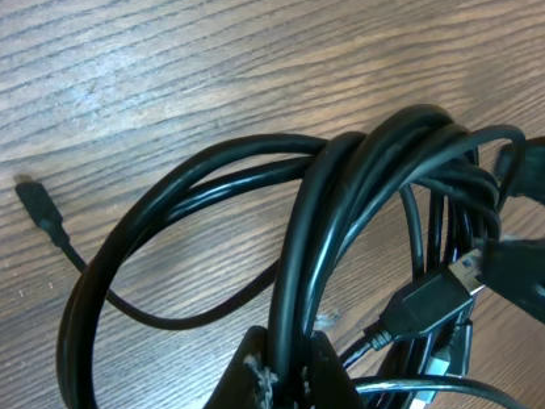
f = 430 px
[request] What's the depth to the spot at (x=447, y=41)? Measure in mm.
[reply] about 299 millimeters
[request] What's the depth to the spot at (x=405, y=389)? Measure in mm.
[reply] about 120 millimeters
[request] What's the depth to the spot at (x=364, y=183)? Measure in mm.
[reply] about 84 millimeters
